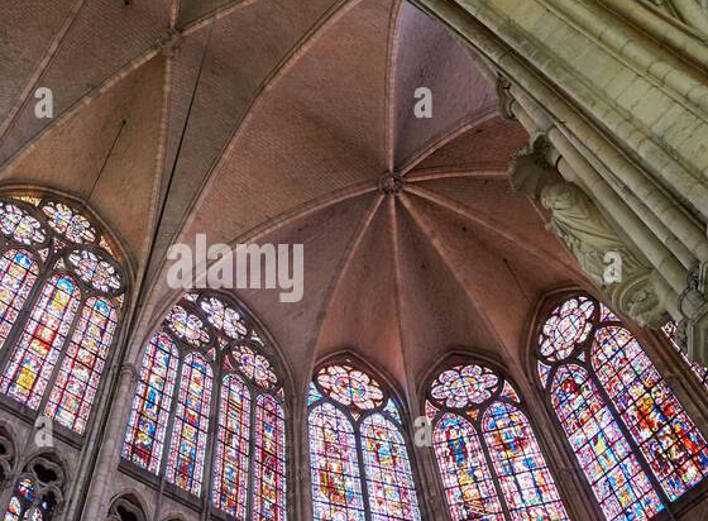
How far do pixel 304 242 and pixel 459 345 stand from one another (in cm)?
422

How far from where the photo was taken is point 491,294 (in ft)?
64.8

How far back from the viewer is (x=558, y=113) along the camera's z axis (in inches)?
282

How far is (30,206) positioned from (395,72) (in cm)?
769

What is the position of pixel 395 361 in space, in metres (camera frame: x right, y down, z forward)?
(0.88, 2.31, 19.94)

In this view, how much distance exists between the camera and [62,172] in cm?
1720

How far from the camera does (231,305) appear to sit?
18603 millimetres

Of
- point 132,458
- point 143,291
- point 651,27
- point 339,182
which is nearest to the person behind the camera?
point 651,27

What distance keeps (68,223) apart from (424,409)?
8.54 metres

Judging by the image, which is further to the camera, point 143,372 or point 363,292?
point 363,292

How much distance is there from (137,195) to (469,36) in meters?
10.8

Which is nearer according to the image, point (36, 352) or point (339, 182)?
point (36, 352)

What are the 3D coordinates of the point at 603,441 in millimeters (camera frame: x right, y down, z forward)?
(4522, 3379, 16561)

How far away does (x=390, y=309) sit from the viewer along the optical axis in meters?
20.2

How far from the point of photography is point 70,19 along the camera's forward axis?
662 inches

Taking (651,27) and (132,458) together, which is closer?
(651,27)

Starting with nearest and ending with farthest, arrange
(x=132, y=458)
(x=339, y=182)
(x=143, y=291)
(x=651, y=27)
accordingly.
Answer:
1. (x=651, y=27)
2. (x=132, y=458)
3. (x=143, y=291)
4. (x=339, y=182)

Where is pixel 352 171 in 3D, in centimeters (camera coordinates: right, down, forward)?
(-10, -189, 1919)

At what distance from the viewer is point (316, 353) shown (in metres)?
19.0

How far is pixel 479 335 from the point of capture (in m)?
19.7

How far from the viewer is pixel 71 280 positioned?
15.8 m

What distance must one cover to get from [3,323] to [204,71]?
6.96 meters

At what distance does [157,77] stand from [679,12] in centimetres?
1255
